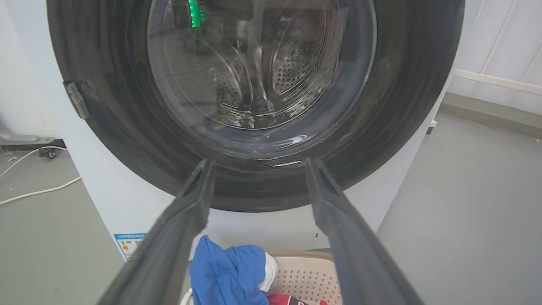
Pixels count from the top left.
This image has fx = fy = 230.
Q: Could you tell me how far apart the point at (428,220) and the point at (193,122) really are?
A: 0.768 metres
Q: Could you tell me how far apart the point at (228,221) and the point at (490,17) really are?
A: 1.841 metres
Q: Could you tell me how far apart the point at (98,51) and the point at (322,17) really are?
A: 0.291 metres
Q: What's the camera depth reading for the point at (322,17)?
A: 0.321 metres
